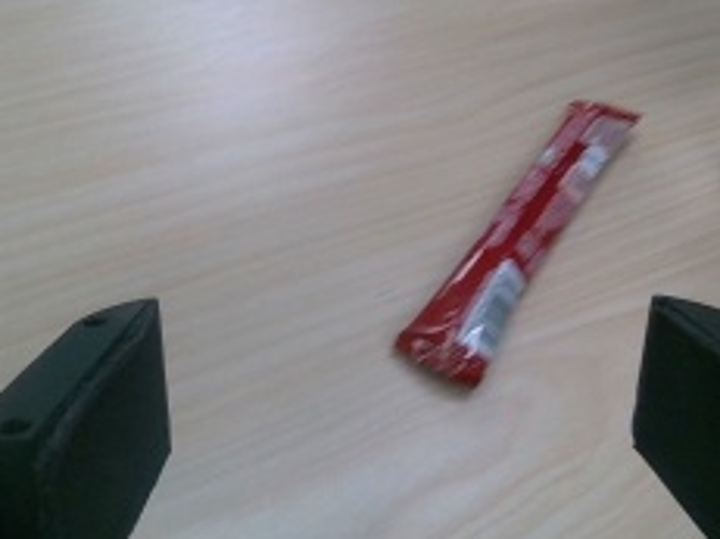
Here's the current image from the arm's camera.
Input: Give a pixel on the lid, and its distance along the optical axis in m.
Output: This photo doesn't show any lid.
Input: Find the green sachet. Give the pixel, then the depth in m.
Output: I can't see the green sachet here.
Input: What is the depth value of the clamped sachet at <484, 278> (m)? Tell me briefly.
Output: I don't see any clamped sachet in this image.
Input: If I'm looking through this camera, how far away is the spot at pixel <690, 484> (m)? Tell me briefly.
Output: I'd say 0.089 m.
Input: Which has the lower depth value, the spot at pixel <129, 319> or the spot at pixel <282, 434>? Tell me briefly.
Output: It's the spot at pixel <129, 319>.
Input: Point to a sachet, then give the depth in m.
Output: <515, 241>, 0.223 m
